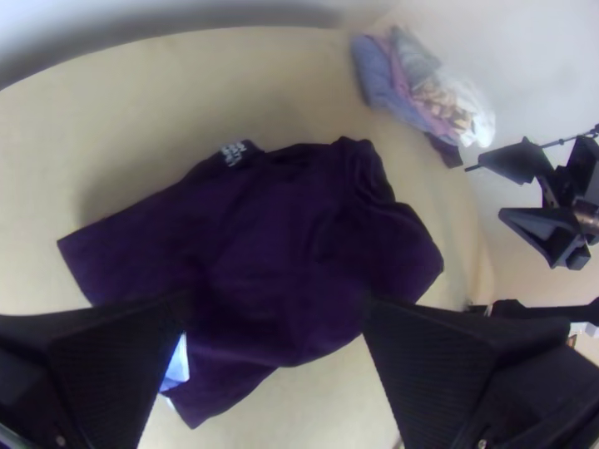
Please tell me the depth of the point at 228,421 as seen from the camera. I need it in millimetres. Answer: 240
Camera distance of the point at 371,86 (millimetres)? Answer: 433
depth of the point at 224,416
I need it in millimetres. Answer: 239
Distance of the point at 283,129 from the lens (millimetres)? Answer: 341
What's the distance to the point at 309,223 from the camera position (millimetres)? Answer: 239
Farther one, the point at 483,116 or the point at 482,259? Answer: point at 482,259
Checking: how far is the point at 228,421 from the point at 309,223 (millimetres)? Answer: 220
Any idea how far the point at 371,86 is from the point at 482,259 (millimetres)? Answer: 533
